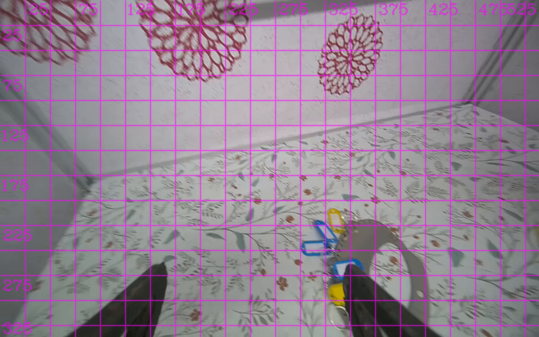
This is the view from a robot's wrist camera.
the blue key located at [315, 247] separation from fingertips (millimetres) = 254
